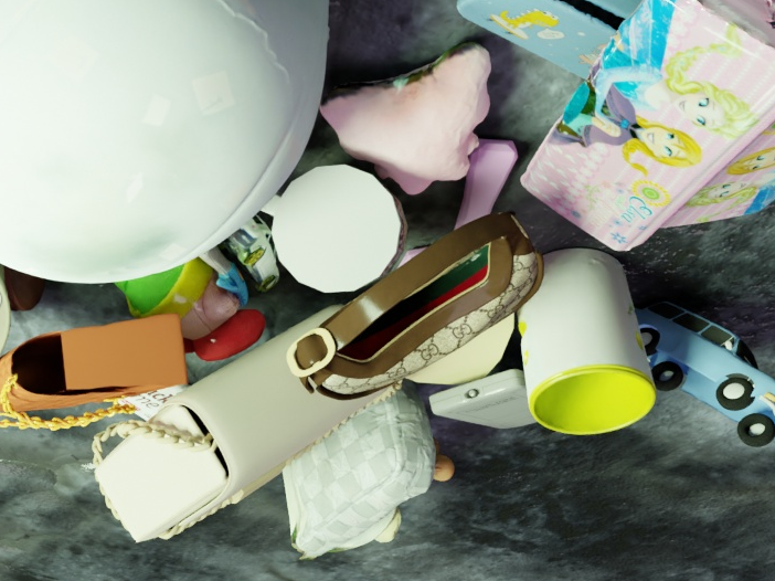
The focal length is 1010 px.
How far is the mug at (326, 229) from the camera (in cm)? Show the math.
Edge pixels: (271, 229), (405, 229)
True size ≈ 8.4 cm
Apparent size = 405 - 271 = 134 px
Depth = focal length * true size / apparent size = 1010 * 8.4 / 134 = 63.3 cm
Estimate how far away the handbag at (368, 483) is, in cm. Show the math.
Edge pixels: (290, 538), (432, 435)
True size ≈ 15.0 cm
Apparent size = sqrt((432 - 290)^2 + (538 - 435)^2) = 175 px
Depth = focal length * true size / apparent size = 1010 * 15.0 / 175 = 86.6 cm
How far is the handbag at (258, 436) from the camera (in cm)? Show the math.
Edge pixels: (126, 531), (389, 385)
True size ≈ 22.2 cm
Apparent size = sqrt((389 - 126)^2 + (531 - 385)^2) = 301 px
Depth = focal length * true size / apparent size = 1010 * 22.2 / 301 = 74.5 cm
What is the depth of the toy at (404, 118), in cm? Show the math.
Edge pixels: (325, 119), (489, 54)
True size ≈ 10.6 cm
Apparent size = sqrt((489 - 325)^2 + (119 - 54)^2) = 176 px
Depth = focal length * true size / apparent size = 1010 * 10.6 / 176 = 60.8 cm
